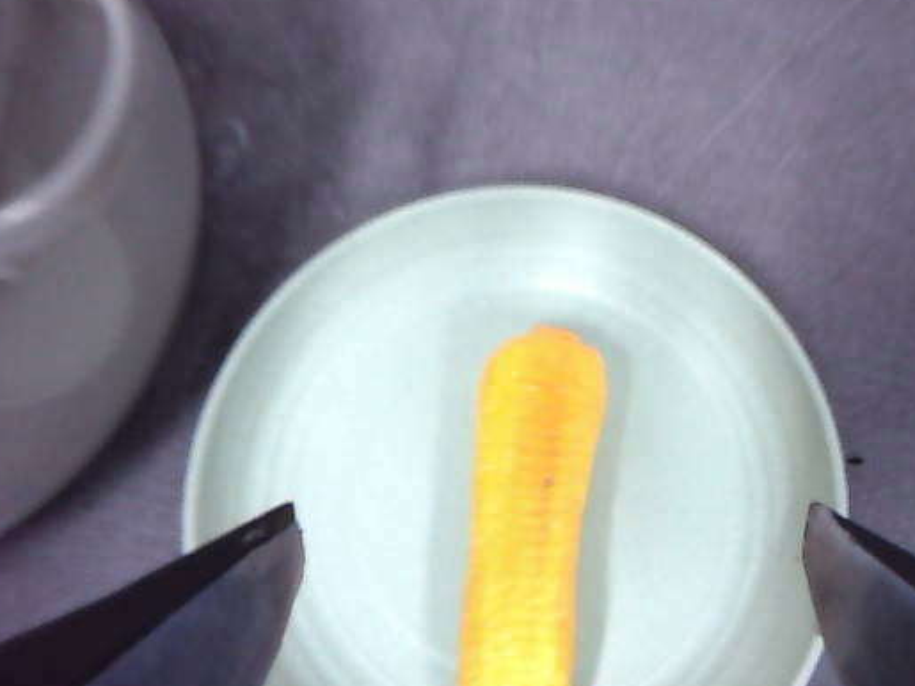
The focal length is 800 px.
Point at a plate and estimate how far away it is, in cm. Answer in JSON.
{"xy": [345, 443], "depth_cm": 26.8}
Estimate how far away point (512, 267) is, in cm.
27.4
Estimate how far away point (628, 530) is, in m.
0.260
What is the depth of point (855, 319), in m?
0.279
